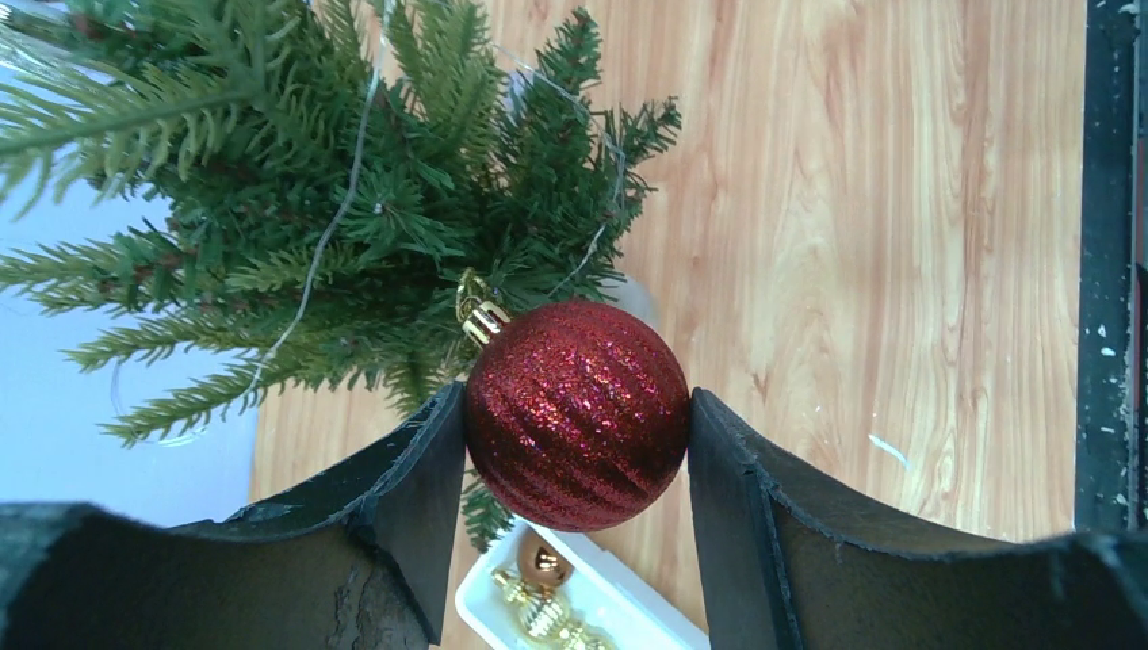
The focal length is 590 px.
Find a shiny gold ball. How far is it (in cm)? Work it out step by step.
Pixel: (543, 568)
Opposite edges: (520, 546), (560, 583)
Span in pixels = √((560 − 520)² + (583 − 546)²) = 54 px
True span ≈ 4.2 cm
Depth = focal length × true span ÷ span in pixels = 590 × 4.2 ÷ 54 = 45.9 cm
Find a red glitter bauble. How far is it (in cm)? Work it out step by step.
Pixel: (576, 386)
Opposite edges: (578, 301), (578, 531)
Span in pixels = 531 − 301 = 230 px
True span ≈ 5.5 cm
Depth = focal length × true span ÷ span in pixels = 590 × 5.5 ÷ 230 = 14.1 cm
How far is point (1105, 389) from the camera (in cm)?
38.7
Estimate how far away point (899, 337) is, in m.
0.424
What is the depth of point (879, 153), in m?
0.441
